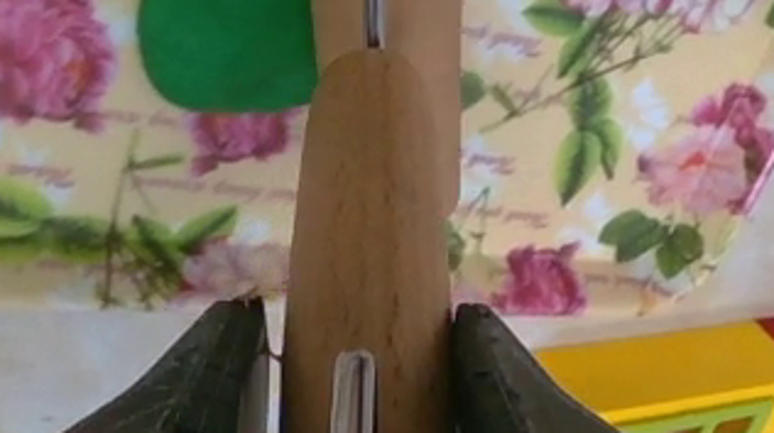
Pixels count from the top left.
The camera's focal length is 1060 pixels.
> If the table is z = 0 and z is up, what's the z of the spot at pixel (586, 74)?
0.0 cm
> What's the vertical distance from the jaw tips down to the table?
11.0 cm
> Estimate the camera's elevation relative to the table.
21.5 cm
